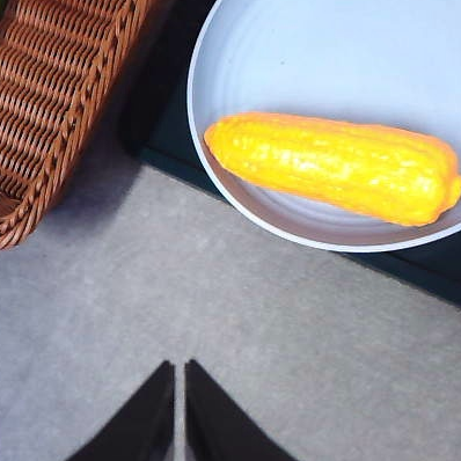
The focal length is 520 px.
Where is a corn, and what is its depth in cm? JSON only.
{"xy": [336, 168], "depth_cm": 26.9}
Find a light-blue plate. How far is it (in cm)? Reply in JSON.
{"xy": [283, 42], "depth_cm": 33.1}
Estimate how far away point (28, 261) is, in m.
0.370
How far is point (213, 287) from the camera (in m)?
0.325
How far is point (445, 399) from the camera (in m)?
0.274
